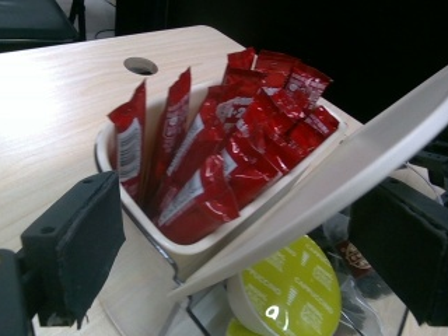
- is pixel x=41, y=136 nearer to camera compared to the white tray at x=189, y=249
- no
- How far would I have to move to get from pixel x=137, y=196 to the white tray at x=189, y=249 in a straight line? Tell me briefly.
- ~6.4 cm
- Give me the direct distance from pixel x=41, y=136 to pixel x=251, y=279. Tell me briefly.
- They're about 26.2 cm apart.
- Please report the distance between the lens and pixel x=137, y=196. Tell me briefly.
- It's about 15.8 cm away.
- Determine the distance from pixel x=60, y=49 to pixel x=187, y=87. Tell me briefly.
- About 35.2 cm apart.
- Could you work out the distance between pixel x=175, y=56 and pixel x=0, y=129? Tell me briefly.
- I get 28.9 cm.
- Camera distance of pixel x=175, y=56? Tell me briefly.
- Around 48.8 cm.
